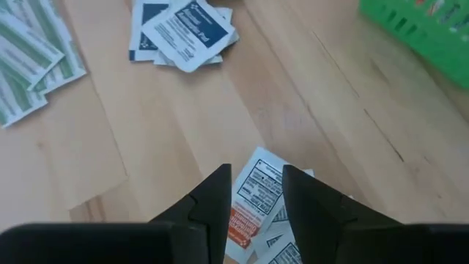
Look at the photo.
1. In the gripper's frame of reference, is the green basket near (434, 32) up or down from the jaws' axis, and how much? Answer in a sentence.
The up/down offset of the green basket near (434, 32) from the tool axis, in the gripper frame, is 6.1 cm up.
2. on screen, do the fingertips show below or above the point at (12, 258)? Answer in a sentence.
In the 2D image, the fingertips are above the point at (12, 258).
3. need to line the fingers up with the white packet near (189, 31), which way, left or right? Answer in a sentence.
For alignment with the white packet near (189, 31), the direction of travel is left.
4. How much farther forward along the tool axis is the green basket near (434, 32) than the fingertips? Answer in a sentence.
Depth-wise, along the approach, the green basket near (434, 32) lies in front of the fingers by 4.6 cm.
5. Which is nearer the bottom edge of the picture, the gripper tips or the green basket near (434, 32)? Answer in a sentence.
The gripper tips are closer to the bottom edge than the green basket near (434, 32).
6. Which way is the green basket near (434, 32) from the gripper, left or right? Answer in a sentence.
For alignment with the green basket near (434, 32), the direction of travel is right.
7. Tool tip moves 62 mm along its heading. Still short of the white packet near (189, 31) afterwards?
yes
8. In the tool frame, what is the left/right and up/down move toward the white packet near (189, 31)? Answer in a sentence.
The sideways and vertical offset from the gripper's axis to the white packet near (189, 31) is 4.2 cm left and 6.2 cm up.
